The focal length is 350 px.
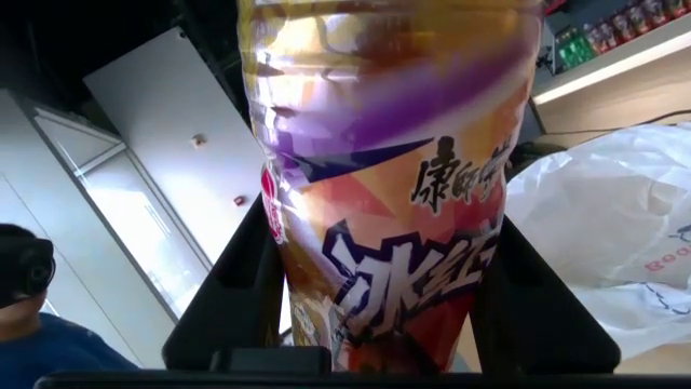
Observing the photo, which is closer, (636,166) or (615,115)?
(636,166)

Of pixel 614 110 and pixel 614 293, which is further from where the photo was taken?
pixel 614 110

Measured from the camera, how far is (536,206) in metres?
0.506

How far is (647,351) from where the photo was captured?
12.09 inches

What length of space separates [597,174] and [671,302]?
0.231 metres

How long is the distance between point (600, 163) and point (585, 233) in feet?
0.344

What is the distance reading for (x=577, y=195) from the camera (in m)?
0.502

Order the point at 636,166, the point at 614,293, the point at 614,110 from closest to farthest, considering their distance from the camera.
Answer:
1. the point at 614,293
2. the point at 636,166
3. the point at 614,110

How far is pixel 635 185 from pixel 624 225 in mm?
56

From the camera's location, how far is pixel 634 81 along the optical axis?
663mm

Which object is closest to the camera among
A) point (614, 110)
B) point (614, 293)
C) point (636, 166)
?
point (614, 293)

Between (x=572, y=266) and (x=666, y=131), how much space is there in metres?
0.198

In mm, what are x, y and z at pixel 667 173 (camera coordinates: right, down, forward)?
(398, -26, 434)

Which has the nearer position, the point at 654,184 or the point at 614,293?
the point at 614,293

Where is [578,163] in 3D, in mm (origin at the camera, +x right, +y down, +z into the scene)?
(317, -42, 478)

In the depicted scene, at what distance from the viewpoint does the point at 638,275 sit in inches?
15.48

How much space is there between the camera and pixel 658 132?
1.413 feet

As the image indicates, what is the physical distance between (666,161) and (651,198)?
6.9 centimetres

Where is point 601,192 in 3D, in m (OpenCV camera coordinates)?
(0.361, -0.002, 0.494)

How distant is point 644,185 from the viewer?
0.466 meters

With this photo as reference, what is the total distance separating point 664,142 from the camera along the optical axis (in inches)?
16.83

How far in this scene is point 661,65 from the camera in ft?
1.994

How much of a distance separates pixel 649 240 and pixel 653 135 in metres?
0.130
